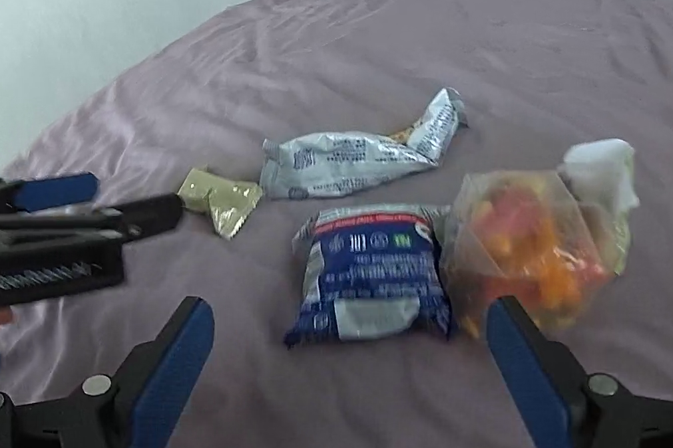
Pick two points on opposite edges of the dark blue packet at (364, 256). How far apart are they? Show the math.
Physical span ≈ 6.1 cm
Edges: (362, 207), (370, 340)
Apparent span = sqrt((370 - 362)^2 + (340 - 207)^2) = 133 px
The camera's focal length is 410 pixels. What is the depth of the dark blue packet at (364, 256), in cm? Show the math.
Distance = focal length * physical span / apparent span = 410 * 6.1 / 133 = 18.8 cm
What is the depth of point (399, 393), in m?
0.158
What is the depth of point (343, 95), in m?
0.330
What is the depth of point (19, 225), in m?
0.114
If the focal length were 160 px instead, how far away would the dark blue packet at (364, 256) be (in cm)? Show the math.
Distance = focal length * physical span / apparent span = 160 * 6.1 / 133 = 7.3 cm
